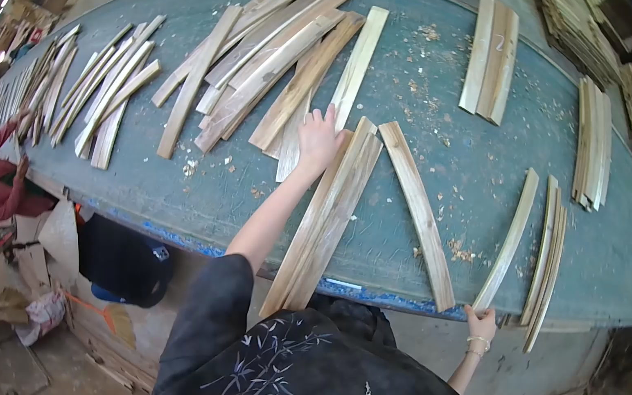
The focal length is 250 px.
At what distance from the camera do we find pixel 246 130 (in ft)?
1.76

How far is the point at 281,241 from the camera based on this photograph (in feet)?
1.67

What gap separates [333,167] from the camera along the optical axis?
0.48 metres

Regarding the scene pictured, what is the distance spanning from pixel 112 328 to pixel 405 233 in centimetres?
222.8

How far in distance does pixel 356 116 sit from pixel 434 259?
1.118 ft

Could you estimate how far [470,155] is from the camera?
1.655 ft

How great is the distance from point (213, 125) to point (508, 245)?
724 millimetres

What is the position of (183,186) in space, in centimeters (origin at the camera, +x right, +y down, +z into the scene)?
(-31.2, -3.0, 53.5)

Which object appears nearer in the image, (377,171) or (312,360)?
(312,360)

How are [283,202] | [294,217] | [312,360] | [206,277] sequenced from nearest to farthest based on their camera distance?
[312,360]
[206,277]
[283,202]
[294,217]

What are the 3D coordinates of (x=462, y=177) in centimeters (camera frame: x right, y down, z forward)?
(33.6, -5.2, 50.7)

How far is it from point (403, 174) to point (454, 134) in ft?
0.57

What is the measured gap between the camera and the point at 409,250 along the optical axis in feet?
1.65

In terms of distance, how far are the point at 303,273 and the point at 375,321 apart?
0.584 ft

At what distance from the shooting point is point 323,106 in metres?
0.51

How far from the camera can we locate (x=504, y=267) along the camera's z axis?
17.39 inches

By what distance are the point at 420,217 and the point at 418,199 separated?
0.04 metres

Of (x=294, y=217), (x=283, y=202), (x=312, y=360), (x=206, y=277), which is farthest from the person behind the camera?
(x=294, y=217)

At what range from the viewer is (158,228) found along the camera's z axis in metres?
0.56

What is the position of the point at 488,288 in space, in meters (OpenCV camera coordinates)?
(0.383, 0.191, 0.431)

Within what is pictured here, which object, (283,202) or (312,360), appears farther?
(283,202)

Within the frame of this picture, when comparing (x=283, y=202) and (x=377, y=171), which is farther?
(x=377, y=171)

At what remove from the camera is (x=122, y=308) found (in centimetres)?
133.5
